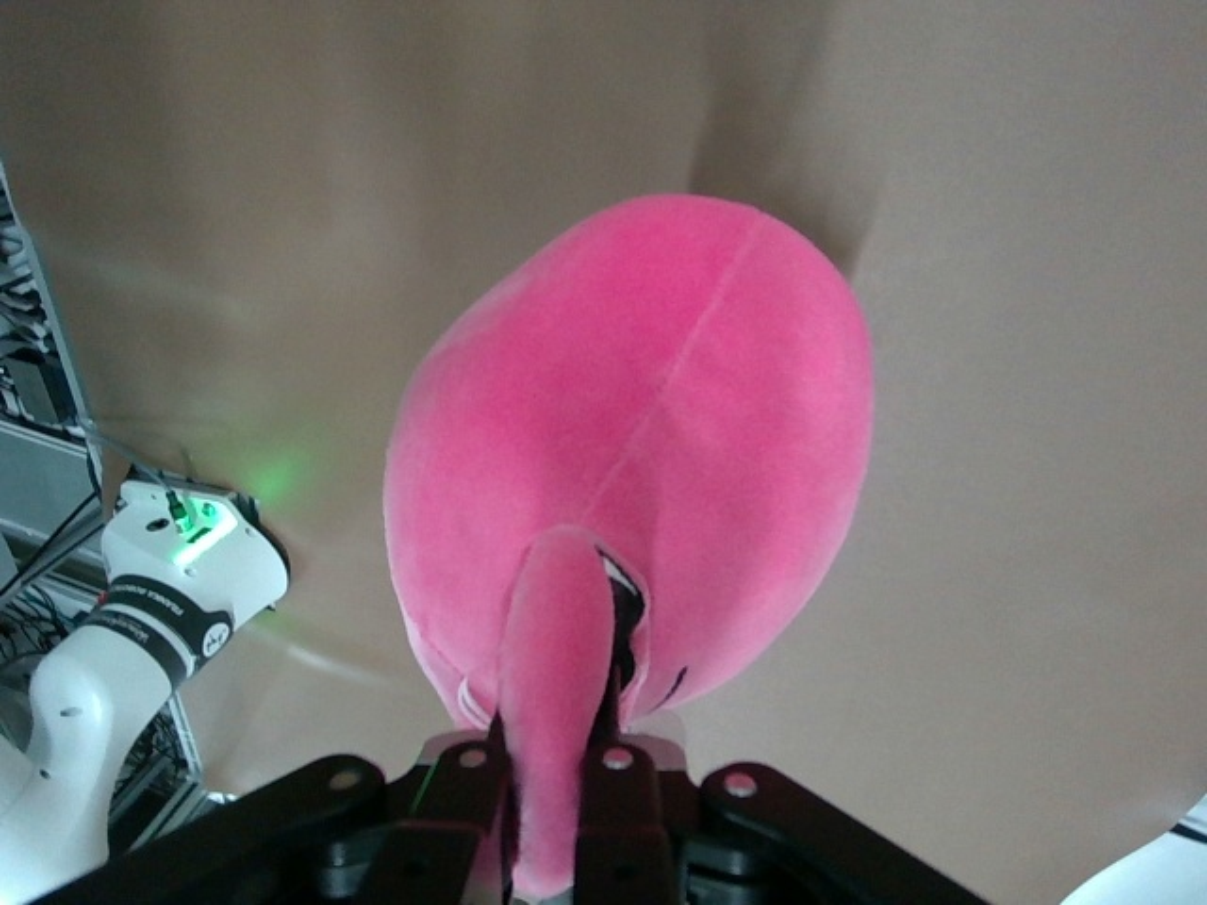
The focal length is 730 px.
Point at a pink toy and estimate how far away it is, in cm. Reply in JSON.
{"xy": [634, 434], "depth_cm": 17.1}
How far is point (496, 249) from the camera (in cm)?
55.1
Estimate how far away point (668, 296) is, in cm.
18.8
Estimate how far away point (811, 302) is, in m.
0.20
